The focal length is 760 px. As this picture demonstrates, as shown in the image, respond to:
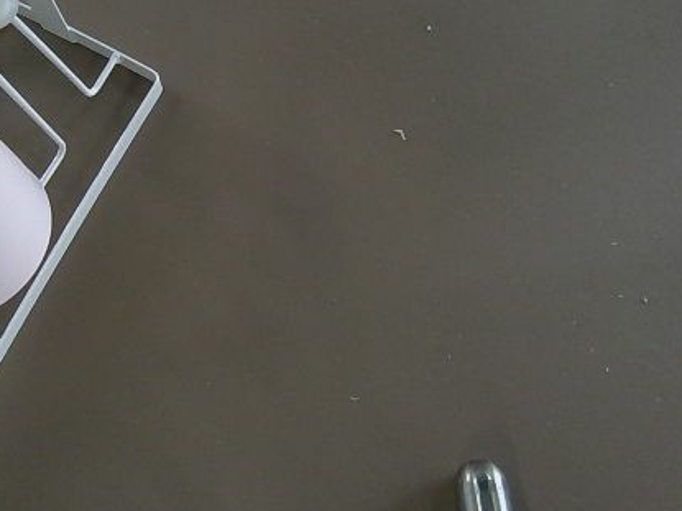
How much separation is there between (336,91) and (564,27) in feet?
0.43

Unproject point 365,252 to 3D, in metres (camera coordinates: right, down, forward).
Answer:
(0.012, -0.002, 0.393)

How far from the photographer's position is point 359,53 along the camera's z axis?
0.41m

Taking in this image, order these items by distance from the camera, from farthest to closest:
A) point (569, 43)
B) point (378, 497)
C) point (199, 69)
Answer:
point (569, 43)
point (199, 69)
point (378, 497)

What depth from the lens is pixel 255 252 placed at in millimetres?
387

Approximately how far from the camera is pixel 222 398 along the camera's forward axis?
37.2cm

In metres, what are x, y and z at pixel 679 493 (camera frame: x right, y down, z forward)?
(0.161, 0.114, 0.390)

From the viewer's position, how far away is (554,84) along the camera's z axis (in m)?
0.42

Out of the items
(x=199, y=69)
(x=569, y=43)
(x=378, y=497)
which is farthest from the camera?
(x=569, y=43)

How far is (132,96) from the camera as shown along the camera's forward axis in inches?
15.40

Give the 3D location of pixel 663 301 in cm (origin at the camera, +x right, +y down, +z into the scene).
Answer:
(16.2, 2.3, 40.6)

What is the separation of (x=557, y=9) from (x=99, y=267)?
11.22 inches

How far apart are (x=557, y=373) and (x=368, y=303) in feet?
0.33

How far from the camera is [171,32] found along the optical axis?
15.83 inches

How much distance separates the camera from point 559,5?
1.410 feet

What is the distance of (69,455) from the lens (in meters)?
0.36

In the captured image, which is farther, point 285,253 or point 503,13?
point 503,13

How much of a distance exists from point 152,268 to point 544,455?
212mm

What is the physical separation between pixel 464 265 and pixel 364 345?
66 mm

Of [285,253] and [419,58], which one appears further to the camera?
[419,58]

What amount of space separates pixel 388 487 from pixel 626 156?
0.695ft

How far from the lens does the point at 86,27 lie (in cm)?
39.7
